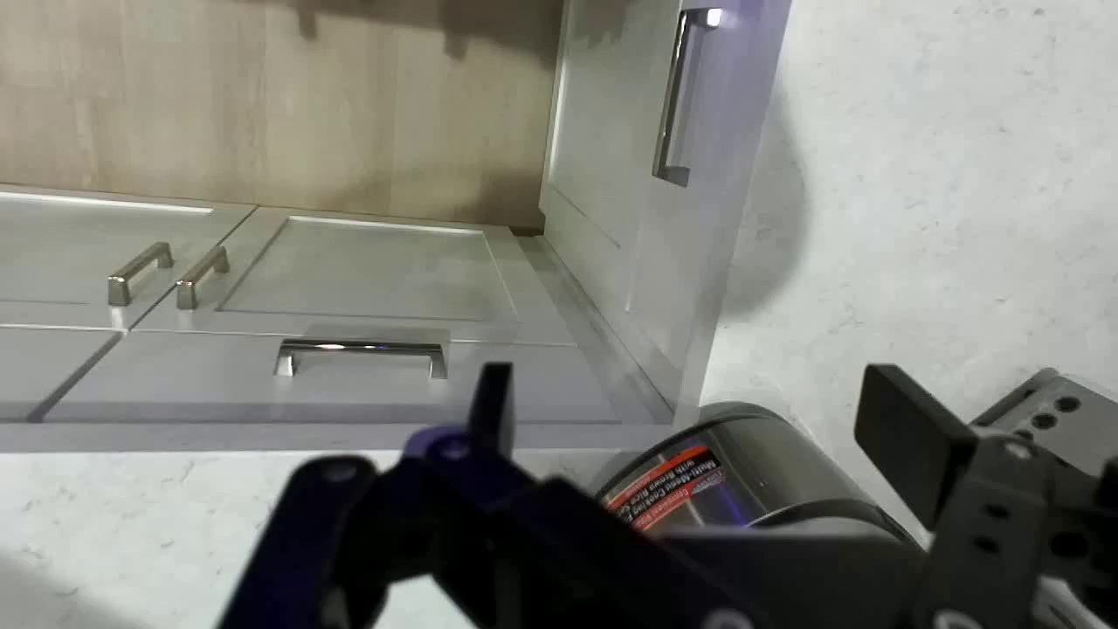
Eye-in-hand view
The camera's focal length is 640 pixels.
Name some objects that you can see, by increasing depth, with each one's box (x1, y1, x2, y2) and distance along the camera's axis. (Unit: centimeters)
white kitchen cabinet: [0, 328, 119, 423], 50.9 cm
white kitchen cabinet: [541, 0, 789, 427], 62.5 cm
white kitchen cabinet: [0, 186, 252, 329], 74.4 cm
white kitchen cabinet: [138, 208, 573, 345], 81.5 cm

